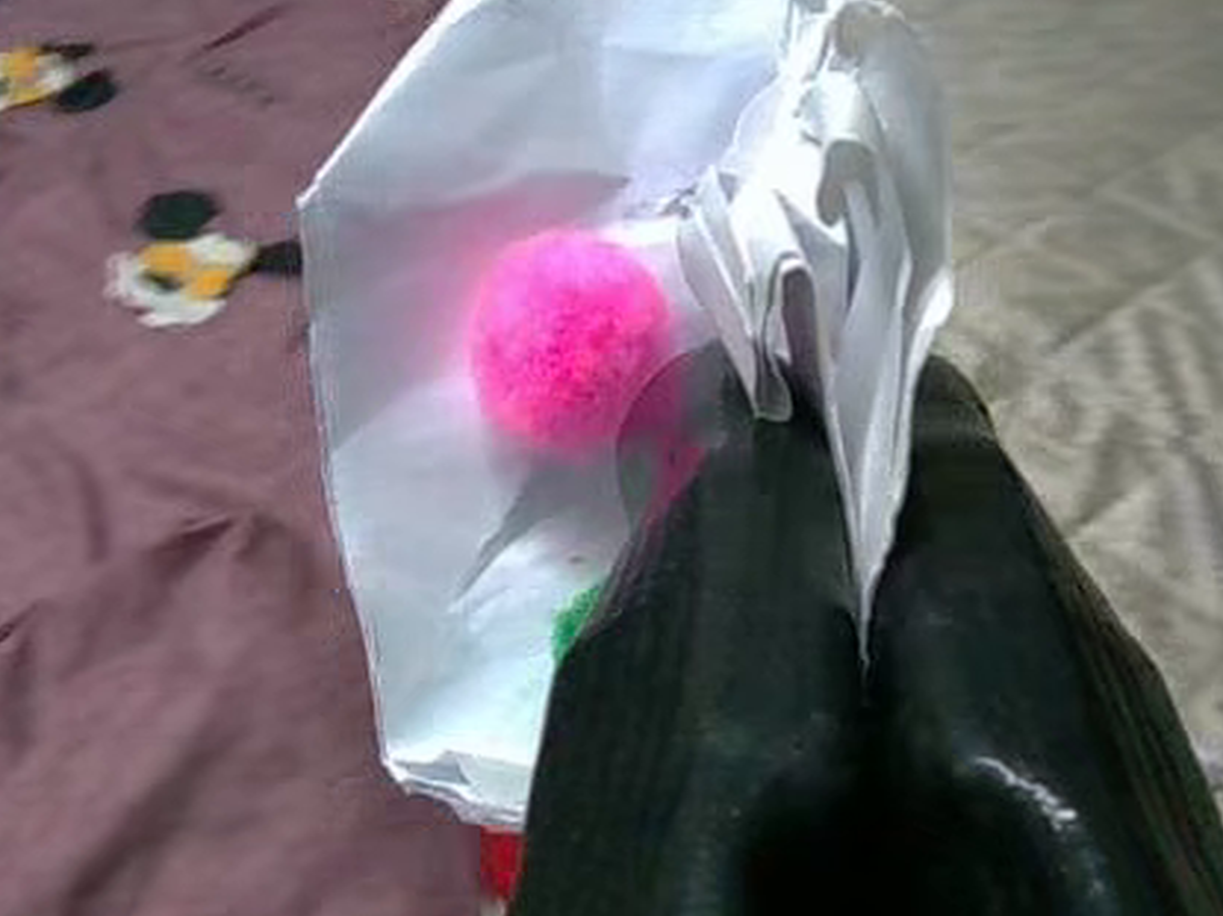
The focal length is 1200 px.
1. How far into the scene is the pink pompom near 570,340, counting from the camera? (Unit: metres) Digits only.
0.107
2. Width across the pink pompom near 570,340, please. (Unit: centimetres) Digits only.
1.7
